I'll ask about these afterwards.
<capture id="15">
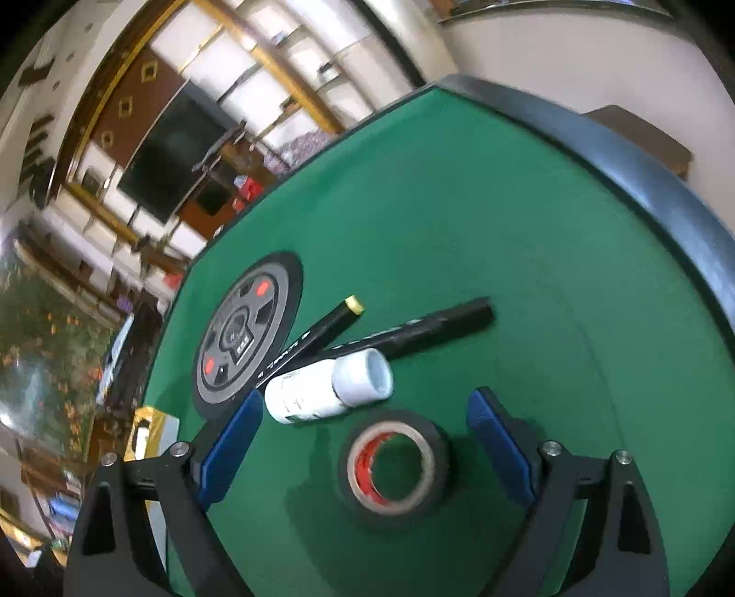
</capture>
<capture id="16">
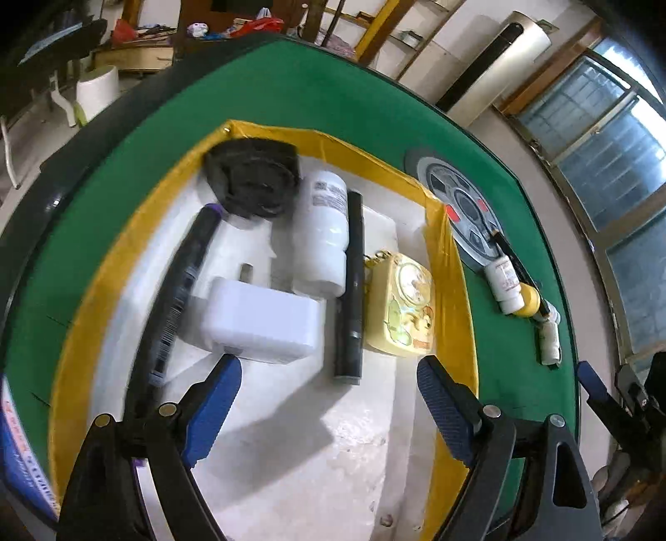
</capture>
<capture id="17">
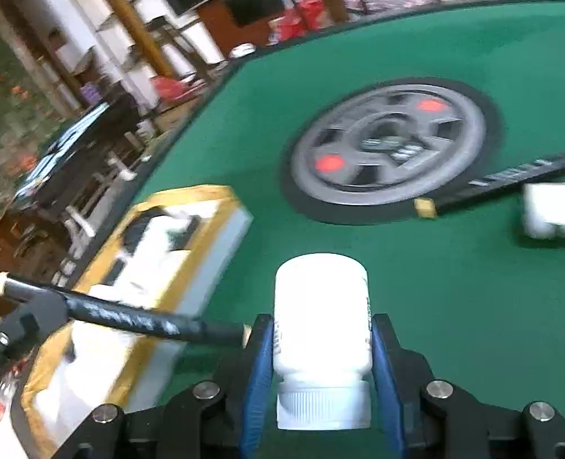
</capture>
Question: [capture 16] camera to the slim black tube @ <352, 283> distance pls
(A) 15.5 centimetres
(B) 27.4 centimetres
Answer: A

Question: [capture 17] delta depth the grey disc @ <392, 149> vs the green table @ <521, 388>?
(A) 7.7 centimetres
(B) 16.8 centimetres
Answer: B

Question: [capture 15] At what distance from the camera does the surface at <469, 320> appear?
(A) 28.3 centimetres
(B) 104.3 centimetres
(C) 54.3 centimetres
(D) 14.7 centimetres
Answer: D

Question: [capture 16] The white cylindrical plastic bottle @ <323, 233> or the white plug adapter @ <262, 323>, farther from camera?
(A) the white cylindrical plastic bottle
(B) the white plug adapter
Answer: A

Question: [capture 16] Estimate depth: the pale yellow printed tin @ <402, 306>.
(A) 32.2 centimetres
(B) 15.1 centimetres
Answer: B

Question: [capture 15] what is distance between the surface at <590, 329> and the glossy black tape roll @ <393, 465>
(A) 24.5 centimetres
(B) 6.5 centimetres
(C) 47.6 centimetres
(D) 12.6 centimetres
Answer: D

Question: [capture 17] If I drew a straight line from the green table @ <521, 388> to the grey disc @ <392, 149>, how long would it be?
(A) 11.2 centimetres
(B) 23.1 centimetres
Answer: B

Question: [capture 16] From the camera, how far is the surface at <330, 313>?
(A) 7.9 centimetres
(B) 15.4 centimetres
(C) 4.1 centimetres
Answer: B

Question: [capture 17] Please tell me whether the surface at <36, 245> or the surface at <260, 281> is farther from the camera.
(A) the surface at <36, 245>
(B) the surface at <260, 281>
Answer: A

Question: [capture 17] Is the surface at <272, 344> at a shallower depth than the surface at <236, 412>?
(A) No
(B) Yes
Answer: A

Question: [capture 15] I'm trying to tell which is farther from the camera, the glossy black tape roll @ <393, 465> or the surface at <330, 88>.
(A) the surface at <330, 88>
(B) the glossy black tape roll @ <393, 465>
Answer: A

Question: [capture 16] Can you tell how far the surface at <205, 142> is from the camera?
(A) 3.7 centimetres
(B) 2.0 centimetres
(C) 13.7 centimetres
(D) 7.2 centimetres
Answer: C

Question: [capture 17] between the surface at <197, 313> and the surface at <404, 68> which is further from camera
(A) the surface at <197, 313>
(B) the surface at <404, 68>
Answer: B

